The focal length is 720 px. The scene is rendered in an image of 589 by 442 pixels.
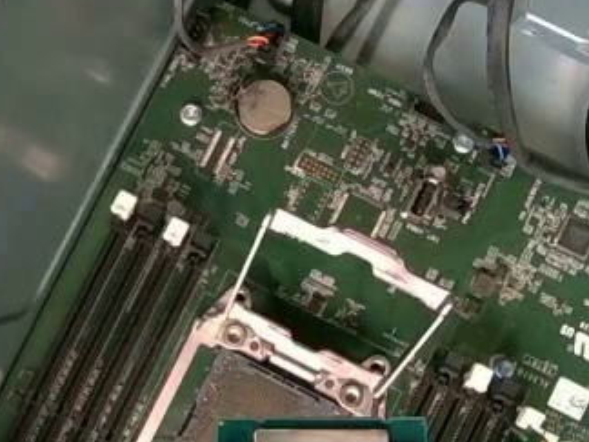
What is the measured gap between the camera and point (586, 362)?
26.3cm

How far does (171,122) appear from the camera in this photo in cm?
26.6

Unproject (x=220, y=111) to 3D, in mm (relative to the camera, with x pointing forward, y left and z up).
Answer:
(266, 28, 41)

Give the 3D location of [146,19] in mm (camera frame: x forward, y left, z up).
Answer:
(228, 48, 65)

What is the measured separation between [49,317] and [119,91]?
0.089 m

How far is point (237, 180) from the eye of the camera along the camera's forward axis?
26.5cm

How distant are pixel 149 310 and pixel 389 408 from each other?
94 millimetres

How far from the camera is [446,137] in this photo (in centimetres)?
26.6

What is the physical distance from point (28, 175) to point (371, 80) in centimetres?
12.9

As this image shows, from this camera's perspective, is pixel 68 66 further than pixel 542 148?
No

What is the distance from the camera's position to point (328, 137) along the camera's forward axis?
26.6 centimetres

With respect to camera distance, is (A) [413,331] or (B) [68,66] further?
(A) [413,331]

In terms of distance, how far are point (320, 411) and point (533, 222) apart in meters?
0.103

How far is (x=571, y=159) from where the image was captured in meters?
0.278

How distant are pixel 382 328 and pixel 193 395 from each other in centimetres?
7.3

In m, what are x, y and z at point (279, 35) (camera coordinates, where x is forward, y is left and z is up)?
(0.259, 0.006, 0.067)

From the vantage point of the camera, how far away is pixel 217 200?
10.45 inches

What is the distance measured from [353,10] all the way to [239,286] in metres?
0.120

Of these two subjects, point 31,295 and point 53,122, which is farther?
point 31,295

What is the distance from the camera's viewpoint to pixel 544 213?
0.265 metres

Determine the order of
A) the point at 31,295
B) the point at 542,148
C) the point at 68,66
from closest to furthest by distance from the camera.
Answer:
1. the point at 68,66
2. the point at 31,295
3. the point at 542,148

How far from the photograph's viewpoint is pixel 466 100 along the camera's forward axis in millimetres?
281

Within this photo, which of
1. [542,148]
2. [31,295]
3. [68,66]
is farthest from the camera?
[542,148]
